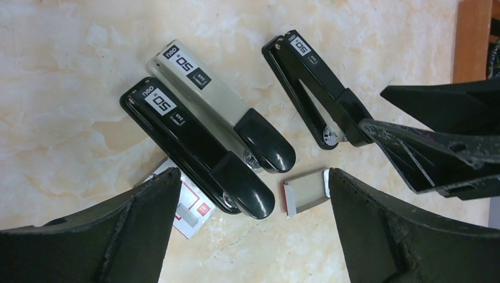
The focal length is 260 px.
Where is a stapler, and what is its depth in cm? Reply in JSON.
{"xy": [247, 134], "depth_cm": 20.9}
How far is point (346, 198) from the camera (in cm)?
12.0
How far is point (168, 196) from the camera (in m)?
0.128
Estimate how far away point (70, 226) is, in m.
0.067
